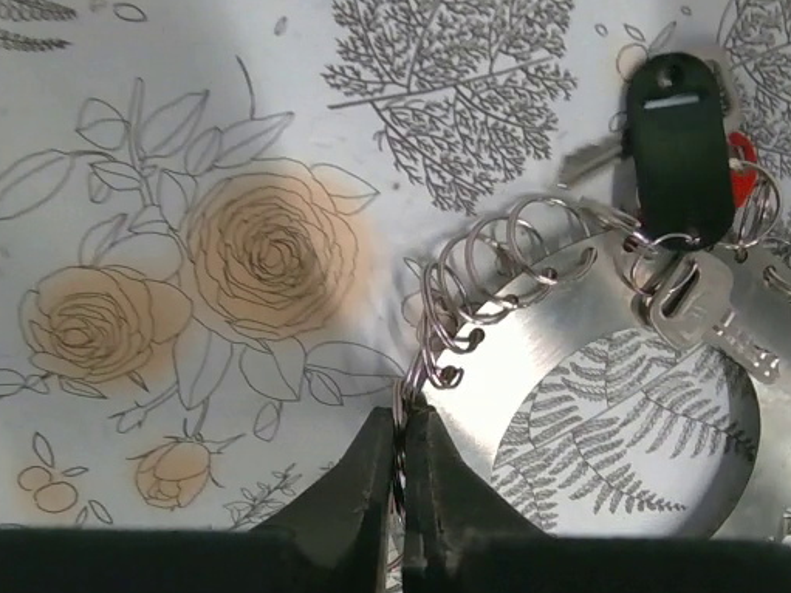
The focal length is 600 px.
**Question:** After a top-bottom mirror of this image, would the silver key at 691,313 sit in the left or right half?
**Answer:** right

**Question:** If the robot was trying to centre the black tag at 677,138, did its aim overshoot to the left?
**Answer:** yes

